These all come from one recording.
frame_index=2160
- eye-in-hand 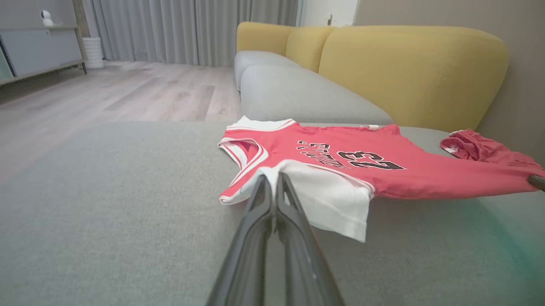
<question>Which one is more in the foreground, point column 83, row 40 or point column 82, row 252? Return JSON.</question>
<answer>{"estimate": "point column 82, row 252"}</answer>
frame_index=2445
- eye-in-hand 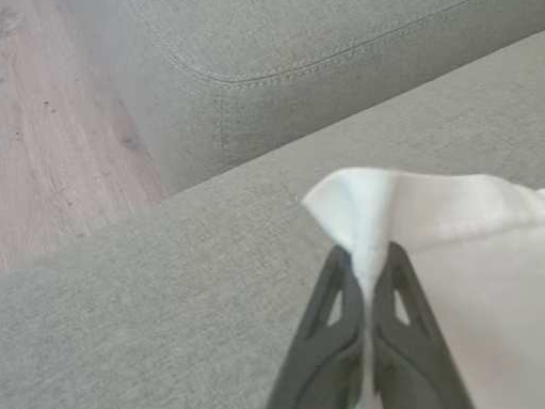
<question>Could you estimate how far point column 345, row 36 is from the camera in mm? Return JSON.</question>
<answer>{"estimate_mm": 421}</answer>
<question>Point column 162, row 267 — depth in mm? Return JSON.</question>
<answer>{"estimate_mm": 254}</answer>
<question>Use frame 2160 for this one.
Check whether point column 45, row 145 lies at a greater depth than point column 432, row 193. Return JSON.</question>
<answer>{"estimate": true}</answer>
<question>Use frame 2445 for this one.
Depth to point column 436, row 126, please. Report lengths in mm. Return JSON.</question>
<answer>{"estimate_mm": 288}</answer>
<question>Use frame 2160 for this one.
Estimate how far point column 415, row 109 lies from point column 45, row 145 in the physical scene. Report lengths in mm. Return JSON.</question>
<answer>{"estimate_mm": 1711}</answer>
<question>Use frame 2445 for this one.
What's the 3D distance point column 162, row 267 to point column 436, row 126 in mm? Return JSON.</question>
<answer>{"estimate_mm": 165}</answer>
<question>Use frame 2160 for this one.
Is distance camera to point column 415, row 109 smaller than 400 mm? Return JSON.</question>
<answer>{"estimate": false}</answer>
